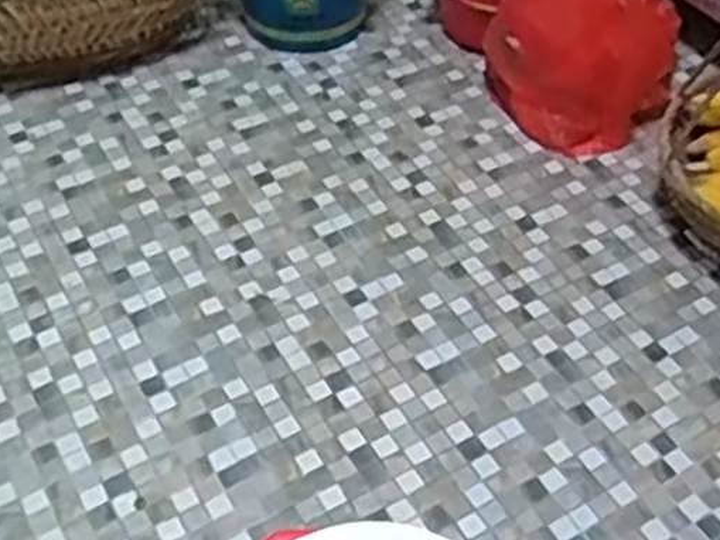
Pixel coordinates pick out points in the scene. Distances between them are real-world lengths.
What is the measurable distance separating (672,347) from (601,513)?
28.8 centimetres

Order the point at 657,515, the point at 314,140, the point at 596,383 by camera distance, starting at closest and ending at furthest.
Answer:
the point at 657,515 < the point at 596,383 < the point at 314,140

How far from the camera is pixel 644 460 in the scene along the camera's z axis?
123.5cm

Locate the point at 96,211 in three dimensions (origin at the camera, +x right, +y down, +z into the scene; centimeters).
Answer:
(-38.9, -8.8, 155.6)

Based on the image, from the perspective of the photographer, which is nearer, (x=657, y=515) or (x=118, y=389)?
(x=657, y=515)

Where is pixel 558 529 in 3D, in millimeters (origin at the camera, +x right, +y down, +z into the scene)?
(233, 303, 1172)

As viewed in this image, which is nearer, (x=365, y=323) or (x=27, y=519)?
(x=27, y=519)

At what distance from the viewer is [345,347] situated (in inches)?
54.02

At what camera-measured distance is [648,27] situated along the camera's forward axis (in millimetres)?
1532

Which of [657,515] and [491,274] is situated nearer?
[657,515]

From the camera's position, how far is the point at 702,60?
171.5 cm

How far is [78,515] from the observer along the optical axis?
1.211 m

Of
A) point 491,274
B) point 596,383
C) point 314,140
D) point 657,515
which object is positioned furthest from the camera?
point 314,140

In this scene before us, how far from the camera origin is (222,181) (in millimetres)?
1590

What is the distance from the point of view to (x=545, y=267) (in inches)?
57.51

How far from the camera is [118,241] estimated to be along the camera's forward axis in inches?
59.38

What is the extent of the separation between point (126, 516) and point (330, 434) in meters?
0.256

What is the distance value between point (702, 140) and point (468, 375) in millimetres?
554

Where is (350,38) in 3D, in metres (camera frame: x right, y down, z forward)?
(-0.015, -0.426, 1.870)

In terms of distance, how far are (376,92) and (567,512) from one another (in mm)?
845

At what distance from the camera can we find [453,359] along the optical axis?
4.447 ft

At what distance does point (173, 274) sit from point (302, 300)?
188mm

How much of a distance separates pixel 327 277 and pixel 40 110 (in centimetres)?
60.3
